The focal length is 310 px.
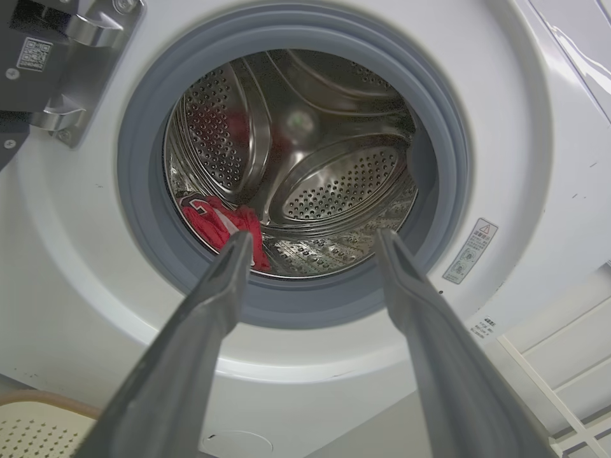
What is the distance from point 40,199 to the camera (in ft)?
1.004

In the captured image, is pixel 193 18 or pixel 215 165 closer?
pixel 193 18

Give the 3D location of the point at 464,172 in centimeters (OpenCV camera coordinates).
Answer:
(15.1, -5.4, 29.1)

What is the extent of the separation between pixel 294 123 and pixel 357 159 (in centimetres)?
16.1

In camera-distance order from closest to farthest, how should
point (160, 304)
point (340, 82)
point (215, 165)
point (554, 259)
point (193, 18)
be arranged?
1. point (193, 18)
2. point (554, 259)
3. point (160, 304)
4. point (340, 82)
5. point (215, 165)

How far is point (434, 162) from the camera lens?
1.049 ft

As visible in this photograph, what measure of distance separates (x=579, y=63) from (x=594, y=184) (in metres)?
0.118

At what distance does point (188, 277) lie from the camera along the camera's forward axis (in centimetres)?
36.2

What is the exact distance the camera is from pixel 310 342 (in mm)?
417

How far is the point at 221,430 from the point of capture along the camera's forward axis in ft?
1.610

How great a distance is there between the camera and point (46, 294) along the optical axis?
1.157 feet

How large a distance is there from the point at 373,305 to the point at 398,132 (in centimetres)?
43.2

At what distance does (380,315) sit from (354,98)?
17.13 inches

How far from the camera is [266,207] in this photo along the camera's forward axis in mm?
751

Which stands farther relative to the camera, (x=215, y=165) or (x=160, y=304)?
(x=215, y=165)

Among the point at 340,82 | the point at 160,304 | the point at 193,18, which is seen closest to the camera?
the point at 193,18

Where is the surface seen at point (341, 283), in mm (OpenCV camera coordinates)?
(48, 74, 425)

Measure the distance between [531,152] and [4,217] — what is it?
50.2cm

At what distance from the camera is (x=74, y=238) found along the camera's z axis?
0.337 metres

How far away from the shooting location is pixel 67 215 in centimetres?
32.4

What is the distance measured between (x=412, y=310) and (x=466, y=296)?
343 mm

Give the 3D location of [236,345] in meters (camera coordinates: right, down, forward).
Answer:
(-0.090, 0.153, 0.420)
